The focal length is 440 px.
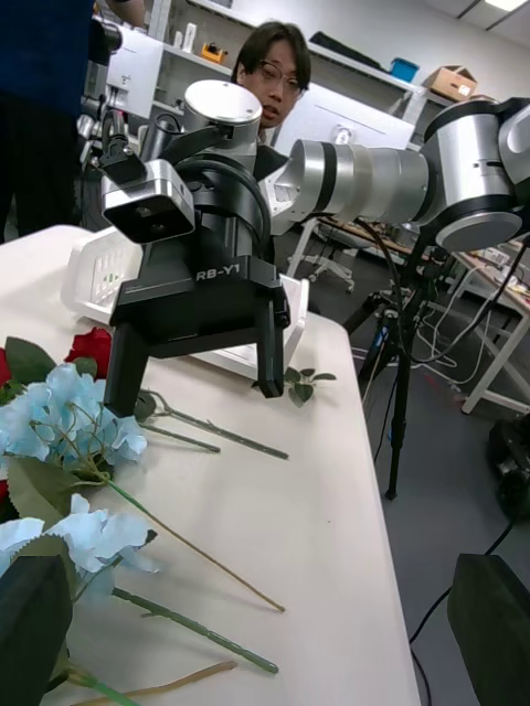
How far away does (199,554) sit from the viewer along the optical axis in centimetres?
40.7

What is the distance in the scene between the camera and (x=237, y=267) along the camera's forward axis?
263mm

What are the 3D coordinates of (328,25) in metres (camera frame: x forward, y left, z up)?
(4.458, -0.686, 3.420)

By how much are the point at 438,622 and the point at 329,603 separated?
1.285 meters

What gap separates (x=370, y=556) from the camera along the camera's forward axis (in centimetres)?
47.4

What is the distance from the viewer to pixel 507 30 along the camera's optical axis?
14.296ft

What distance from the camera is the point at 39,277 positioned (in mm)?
761

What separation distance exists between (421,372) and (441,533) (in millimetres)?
1532

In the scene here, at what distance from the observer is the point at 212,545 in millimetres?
420

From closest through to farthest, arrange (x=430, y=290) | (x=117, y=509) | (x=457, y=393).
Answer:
(x=117, y=509) → (x=430, y=290) → (x=457, y=393)

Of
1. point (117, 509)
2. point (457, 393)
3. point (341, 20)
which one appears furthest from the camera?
point (341, 20)

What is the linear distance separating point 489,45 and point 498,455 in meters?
4.475

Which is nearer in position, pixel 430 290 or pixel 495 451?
pixel 430 290

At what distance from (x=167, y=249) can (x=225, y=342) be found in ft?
0.240

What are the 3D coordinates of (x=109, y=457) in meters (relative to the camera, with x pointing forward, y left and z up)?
(0.450, 0.159, -0.109)

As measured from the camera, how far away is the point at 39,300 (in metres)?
0.693

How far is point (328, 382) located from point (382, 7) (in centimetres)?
516.9

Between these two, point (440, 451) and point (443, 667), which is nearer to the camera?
point (443, 667)

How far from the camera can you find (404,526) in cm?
168.6

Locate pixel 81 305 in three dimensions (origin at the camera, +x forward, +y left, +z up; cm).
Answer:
(65.2, 27.4, 7.3)

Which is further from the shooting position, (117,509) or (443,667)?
(443,667)

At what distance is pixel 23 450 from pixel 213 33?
561.5 cm

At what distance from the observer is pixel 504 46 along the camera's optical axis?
14.508ft
